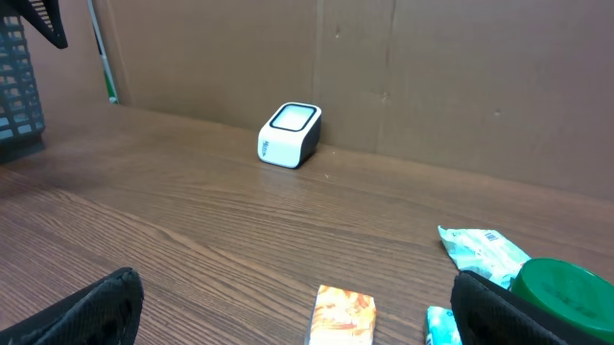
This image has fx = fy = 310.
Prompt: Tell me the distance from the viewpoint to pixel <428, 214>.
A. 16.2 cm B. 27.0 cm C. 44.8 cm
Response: C

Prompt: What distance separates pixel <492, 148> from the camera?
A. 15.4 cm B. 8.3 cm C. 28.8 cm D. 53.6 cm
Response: D

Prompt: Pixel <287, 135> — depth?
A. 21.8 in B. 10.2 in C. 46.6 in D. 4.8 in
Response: A

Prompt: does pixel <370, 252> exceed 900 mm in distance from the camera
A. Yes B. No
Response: B

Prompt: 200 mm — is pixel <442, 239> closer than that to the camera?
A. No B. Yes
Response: A

